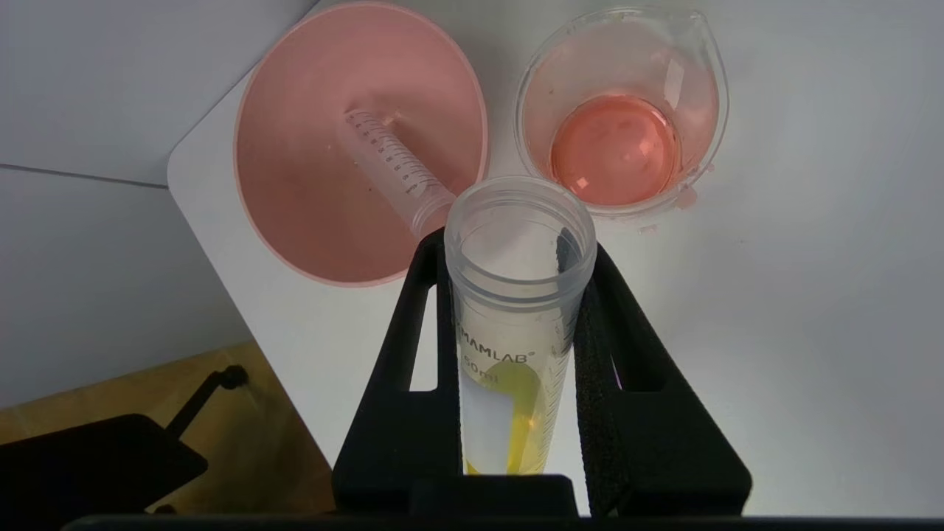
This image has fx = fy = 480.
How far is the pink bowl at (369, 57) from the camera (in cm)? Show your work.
Real size ≈ 14.9 cm
Edges: (268, 245), (443, 32)
Size in pixels = √((443 - 268)² + (245 - 32)²) = 276 px
Depth = focal length · real size / size in pixels = 480 · 14.9 / 276 = 25.9 cm
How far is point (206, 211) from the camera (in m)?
0.376
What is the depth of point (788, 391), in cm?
26.7
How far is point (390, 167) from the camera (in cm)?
26.6
